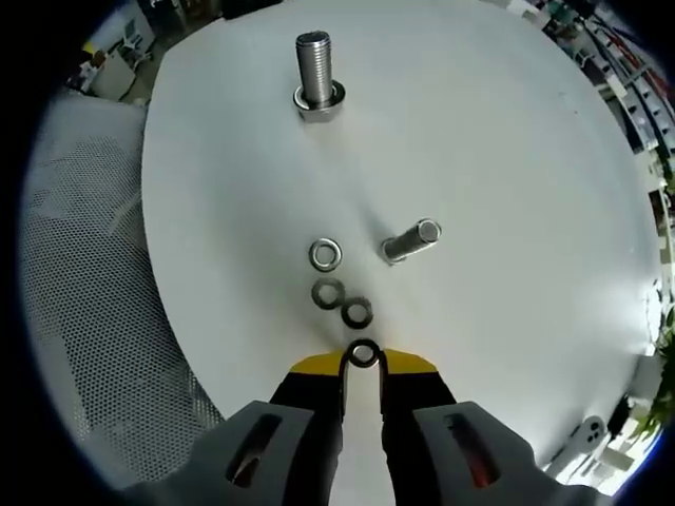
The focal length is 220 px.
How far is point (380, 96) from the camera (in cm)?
15.0
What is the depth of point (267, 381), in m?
0.123
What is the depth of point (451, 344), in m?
0.131
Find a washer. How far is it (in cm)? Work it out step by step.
Location: (324, 242)
Opposite edges: (325, 238), (325, 272)
Span in the image = 272 - 238 = 34 px
Actual span ≈ 2.0 cm
Depth = focal length × actual span / span in the image = 220 × 2.0 / 34 = 12.9 cm
